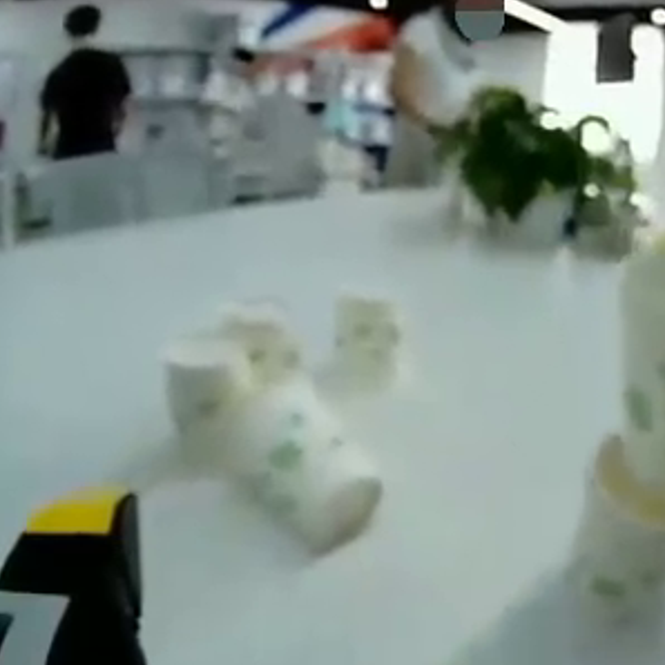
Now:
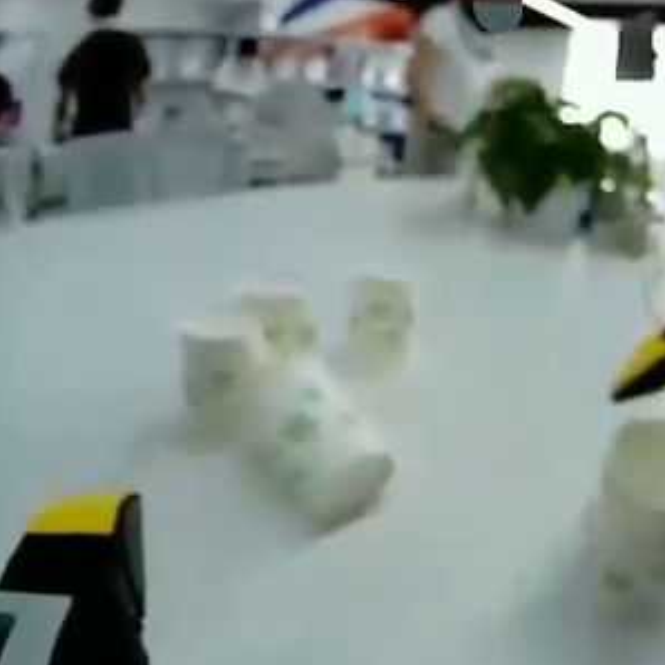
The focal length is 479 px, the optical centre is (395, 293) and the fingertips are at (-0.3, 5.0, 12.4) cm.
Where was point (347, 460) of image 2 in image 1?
[335, 487]
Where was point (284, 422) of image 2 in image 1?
[271, 450]
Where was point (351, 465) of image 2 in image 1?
[340, 491]
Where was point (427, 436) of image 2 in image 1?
[416, 455]
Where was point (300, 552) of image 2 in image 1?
[293, 574]
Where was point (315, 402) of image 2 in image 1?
[302, 428]
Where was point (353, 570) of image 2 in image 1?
[347, 594]
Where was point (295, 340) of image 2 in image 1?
[280, 363]
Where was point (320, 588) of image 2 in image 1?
[314, 612]
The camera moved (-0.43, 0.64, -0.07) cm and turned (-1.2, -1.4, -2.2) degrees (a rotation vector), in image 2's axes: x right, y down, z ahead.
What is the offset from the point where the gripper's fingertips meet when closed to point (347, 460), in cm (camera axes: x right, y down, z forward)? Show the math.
In image 1: (335, 487)
Lens distortion: too large to triangulate
Depth by eye ≈ 24.3 cm
Right of the camera ≈ -2.6 cm
Down from the camera ≈ 8.9 cm
Offset = (right, down, depth) − fingertips = (-2.6, 8.9, 24.3) − (-0.3, 5.0, 12.4) = (-2.3, 3.9, 11.9) cm
If I closed now, would that point be between the fingertips? no
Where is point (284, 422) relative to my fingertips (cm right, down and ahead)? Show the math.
In image 1: (271, 450)
Lens distortion: too large to triangulate
Depth by eye ≈ 26.4 cm
Right of the camera ≈ -6.4 cm
Down from the camera ≈ 7.5 cm
Offset = (right, down, depth) − fingertips = (-6.4, 7.5, 26.4) − (-0.3, 5.0, 12.4) = (-6.1, 2.5, 14.0) cm
If I closed now, would that point be between the fingertips? no
